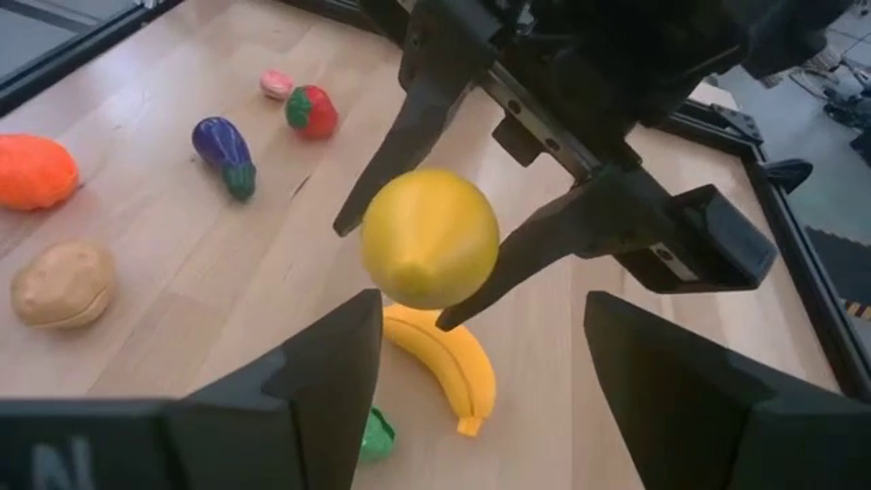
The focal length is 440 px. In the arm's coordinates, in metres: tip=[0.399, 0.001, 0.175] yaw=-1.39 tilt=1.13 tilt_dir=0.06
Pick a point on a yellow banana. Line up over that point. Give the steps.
Yellow banana: at (442, 364)
Where the gripper would land: below the image
Offset right in the image ~ 0.035 m
Offset up in the image ~ 0.072 m
Image right, in the arm's axes = (cos(yaw), sin(yaw)) = (cos(-1.39), sin(-1.39)) = (0.180, -0.984)
Image up, in the arm's axes = (-sin(yaw), cos(yaw)) = (0.984, 0.180)
Move = offset right * image right + offset up * image up = 0.035 * (0.180, -0.984) + 0.072 * (0.984, 0.180) = (0.077, -0.021) m
New position = tip + move = (0.399, 0.001) + (0.077, -0.021) = (0.476, -0.020) m
Length of the move = sqrt(0.077**2 + (-0.021)**2) = 0.080 m
Already lined up (within 0.02 m)? 0.080 >= 0.02, so no
